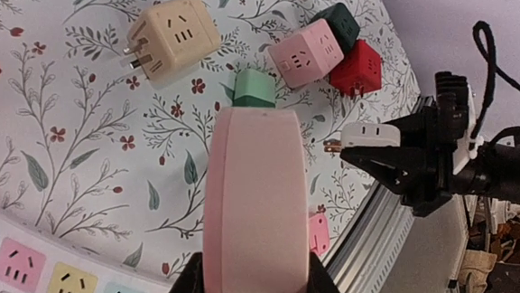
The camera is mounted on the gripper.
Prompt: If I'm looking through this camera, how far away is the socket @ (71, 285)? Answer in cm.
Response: 17.3cm

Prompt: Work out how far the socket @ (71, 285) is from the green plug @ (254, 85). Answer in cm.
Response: 25.0cm

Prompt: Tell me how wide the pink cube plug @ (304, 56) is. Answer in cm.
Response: 8.1cm

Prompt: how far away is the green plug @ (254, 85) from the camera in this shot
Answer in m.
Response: 0.320m

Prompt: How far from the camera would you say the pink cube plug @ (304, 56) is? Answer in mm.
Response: 348mm

